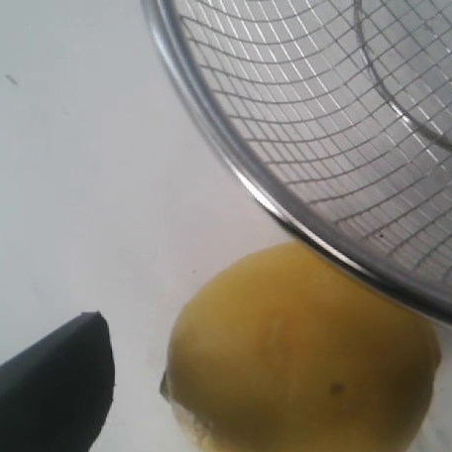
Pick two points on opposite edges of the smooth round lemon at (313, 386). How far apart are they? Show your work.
True size ≈ 6.1 cm
Opposite edges: (185, 308), (408, 444)
Apparent size = √((408 - 185)² + (444 - 308)²) = 261 px
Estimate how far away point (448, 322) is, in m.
0.085
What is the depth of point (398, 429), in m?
0.106
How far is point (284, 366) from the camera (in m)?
0.103
